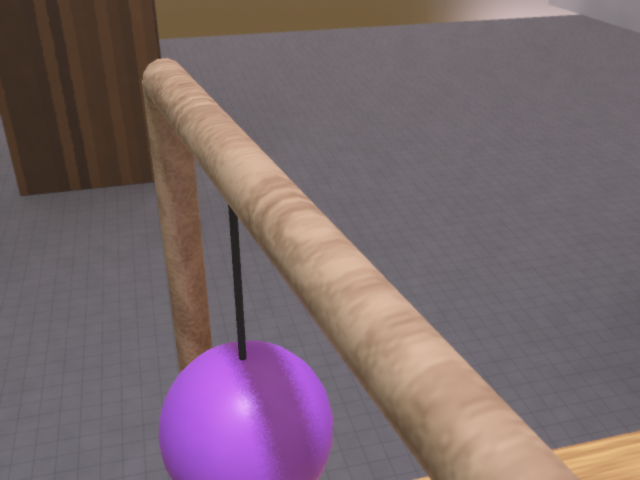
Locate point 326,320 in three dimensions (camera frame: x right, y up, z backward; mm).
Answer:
(1, -14, -116)

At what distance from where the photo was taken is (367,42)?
437.0cm

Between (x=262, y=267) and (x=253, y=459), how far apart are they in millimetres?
1910

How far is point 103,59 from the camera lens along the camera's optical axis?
2.33 metres

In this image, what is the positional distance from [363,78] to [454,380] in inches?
147.59

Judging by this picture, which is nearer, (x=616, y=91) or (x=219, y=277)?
(x=219, y=277)

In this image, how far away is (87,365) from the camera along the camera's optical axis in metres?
1.71

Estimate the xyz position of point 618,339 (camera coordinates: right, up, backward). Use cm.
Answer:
(78.9, -26.3, -181.1)

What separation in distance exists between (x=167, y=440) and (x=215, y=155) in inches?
3.68

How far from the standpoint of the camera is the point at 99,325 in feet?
6.07

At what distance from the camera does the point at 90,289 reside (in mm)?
1994

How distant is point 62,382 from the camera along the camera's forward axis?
1.66m

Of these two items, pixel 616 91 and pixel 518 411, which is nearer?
pixel 518 411

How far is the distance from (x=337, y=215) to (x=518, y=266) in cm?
63.9

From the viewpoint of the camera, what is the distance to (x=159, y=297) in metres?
1.96

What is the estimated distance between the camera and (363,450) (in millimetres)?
1480

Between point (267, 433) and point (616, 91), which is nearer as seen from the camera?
point (267, 433)
